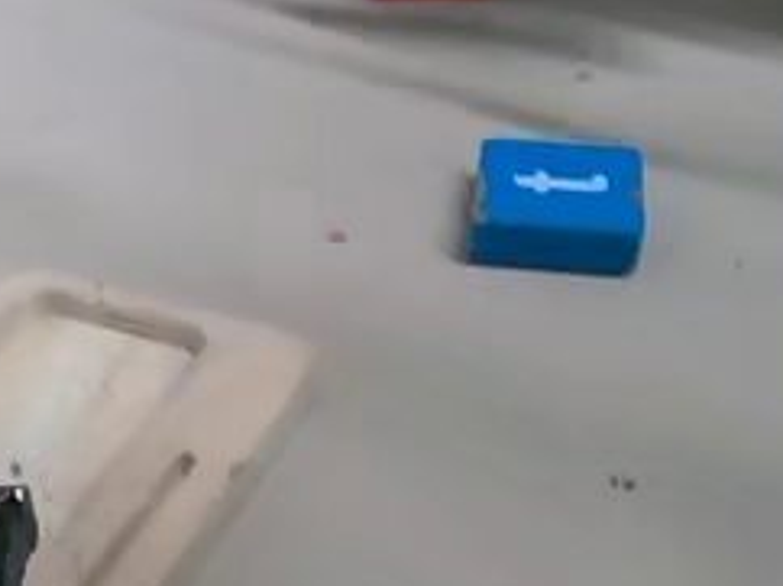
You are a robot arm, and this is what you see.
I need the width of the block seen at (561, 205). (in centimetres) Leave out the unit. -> 3
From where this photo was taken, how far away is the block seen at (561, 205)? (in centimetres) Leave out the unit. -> 23
